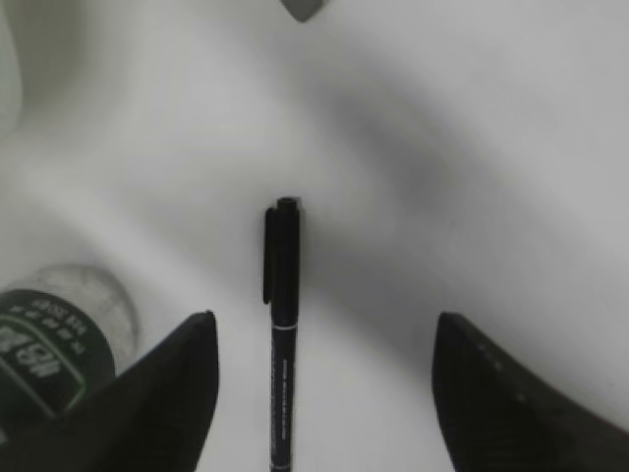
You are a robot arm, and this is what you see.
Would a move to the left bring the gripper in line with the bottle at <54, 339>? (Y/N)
Y.
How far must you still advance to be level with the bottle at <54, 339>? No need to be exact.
3 centimetres.
